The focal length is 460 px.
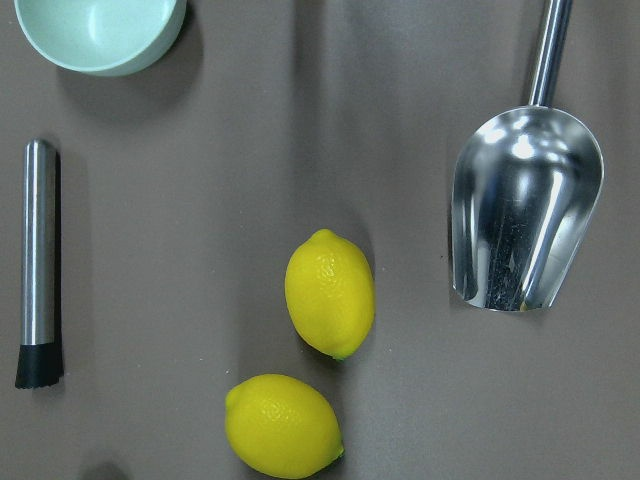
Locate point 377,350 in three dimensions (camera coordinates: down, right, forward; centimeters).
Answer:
(8.9, 4.5, 36.7)

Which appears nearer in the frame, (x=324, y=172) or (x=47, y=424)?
(x=324, y=172)

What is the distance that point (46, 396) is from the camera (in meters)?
0.402

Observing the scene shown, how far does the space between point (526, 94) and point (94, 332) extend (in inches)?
15.91

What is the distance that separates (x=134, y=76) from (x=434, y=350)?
1.116 ft

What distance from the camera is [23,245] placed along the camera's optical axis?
38.5 cm

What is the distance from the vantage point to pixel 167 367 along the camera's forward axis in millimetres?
389

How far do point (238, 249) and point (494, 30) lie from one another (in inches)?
10.53

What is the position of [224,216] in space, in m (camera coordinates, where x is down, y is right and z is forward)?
(-0.018, -0.081, 0.386)

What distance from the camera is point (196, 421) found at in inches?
15.13

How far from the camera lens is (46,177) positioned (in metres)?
0.390

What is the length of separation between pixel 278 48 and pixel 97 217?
0.211 meters

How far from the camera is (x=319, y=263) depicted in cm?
31.8

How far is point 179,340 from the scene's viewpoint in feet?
1.273

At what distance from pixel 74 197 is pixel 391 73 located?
0.290 meters

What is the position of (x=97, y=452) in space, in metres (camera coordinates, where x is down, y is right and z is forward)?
(0.183, -0.192, 0.395)

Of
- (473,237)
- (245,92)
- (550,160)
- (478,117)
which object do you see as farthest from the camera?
(245,92)

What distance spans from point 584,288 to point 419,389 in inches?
5.75

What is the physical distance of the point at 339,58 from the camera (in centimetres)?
37.6

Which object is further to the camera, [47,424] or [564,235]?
[47,424]

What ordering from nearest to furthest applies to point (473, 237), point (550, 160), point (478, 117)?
point (550, 160), point (473, 237), point (478, 117)

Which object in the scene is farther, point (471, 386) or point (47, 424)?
point (47, 424)

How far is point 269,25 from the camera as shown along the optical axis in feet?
1.263
